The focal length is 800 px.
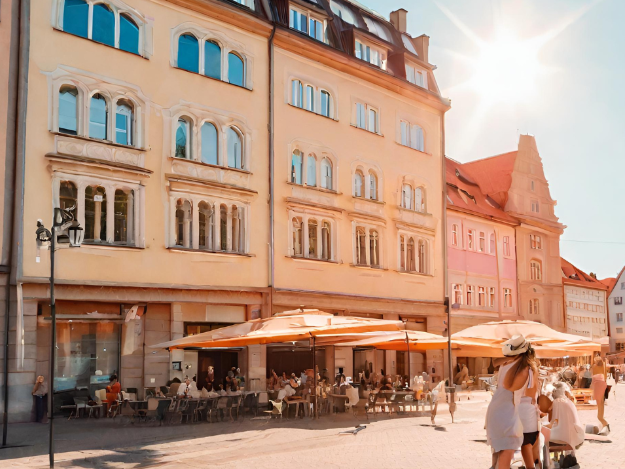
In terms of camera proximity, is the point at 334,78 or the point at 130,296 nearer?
the point at 130,296

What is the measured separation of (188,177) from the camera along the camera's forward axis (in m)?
27.1

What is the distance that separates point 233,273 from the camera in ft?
93.4

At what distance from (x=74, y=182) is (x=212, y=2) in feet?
28.3

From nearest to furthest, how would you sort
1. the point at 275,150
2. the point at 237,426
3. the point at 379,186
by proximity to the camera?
the point at 237,426
the point at 275,150
the point at 379,186

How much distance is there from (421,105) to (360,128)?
571 cm

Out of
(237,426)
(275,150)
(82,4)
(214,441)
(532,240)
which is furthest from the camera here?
(532,240)

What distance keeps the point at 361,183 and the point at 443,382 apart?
14.3 m

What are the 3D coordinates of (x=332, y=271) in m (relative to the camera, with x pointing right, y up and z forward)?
(0.81, -1.52, 33.15)

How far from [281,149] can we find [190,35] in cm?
570

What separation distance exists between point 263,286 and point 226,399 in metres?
8.03

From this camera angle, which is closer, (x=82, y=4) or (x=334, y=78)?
(x=82, y=4)

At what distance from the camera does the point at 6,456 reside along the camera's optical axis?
15228 millimetres

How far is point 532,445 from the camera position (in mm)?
11083

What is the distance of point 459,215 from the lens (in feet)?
149

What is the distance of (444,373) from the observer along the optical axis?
40281 mm

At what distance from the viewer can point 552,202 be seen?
187ft

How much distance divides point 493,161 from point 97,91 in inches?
1488

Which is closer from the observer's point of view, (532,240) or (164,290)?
(164,290)

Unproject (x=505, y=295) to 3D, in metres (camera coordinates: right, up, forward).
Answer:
(11.97, -3.75, 50.01)

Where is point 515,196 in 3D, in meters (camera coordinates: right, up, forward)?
(13.50, 2.55, 53.59)

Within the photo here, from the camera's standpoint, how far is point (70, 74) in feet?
79.8

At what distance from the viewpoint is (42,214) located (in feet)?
76.8
